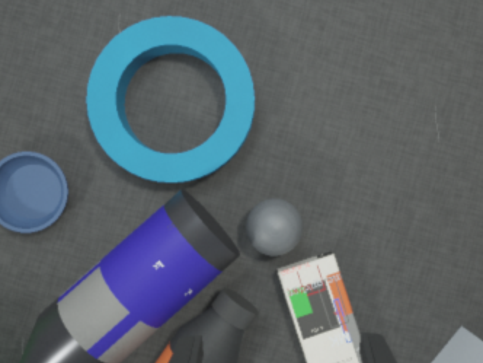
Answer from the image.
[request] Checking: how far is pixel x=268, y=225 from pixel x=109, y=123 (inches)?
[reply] 5.1
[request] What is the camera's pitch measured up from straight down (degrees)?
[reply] 2
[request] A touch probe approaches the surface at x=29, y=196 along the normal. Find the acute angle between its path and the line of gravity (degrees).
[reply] 0
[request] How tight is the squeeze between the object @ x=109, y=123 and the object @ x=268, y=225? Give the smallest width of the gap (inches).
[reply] 1.4
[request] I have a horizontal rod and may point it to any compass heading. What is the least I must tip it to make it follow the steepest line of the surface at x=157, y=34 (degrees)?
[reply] 0
